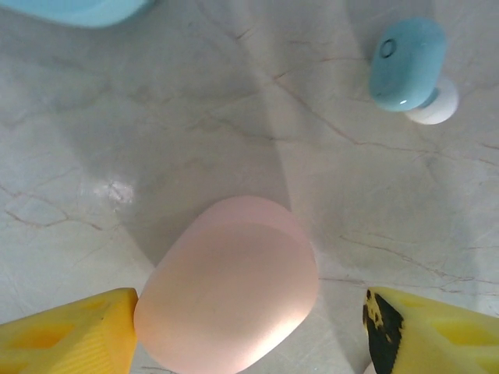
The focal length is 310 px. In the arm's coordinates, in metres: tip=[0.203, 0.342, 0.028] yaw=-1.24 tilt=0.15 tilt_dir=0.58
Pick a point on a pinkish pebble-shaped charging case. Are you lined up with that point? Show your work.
Pinkish pebble-shaped charging case: pixel (230, 284)
Spot straight below the gripper: (250, 303)
Gap right in the image ≈ -0.005 m
Gap up in the image ≈ 0.012 m
Image right, in the arm's axes = (cos(yaw), sin(yaw)) = (cos(-1.24), sin(-1.24)) = (0.325, -0.946)
Image up, in the arm's axes = (-sin(yaw), cos(yaw)) = (0.946, 0.325)
Move = gap right × image right + gap up × image up = -0.005 × (0.325, -0.946) + 0.012 × (0.946, 0.325) = (0.010, 0.009) m
Target = tip + move = (0.203, 0.342) + (0.010, 0.009) = (0.213, 0.351) m
Distance to move = √(0.010² + 0.009²) = 0.013 m
Lined up (within 0.02 m)? 0.013 < 0.02, so yes
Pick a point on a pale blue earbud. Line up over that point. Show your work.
Pale blue earbud: pixel (407, 66)
Spot straight below the gripper: (250, 303)
Gap right in the image ≈ 0.038 m
Gap up in the image ≈ 0.066 m
Image right, in the arm's axes = (cos(yaw), sin(yaw)) = (cos(-1.24), sin(-1.24)) = (0.325, -0.946)
Image up, in the arm's axes = (-sin(yaw), cos(yaw)) = (0.946, 0.325)
Move = gap right × image right + gap up × image up = 0.038 × (0.325, -0.946) + 0.066 × (0.946, 0.325) = (0.075, -0.014) m
Target = tip + move = (0.203, 0.342) + (0.075, -0.014) = (0.278, 0.328) m
Distance to move = √(0.075² + (-0.014)²) = 0.076 m
Lined up before the move (within 0.02 m)? 0.076 ≥ 0.02, so no
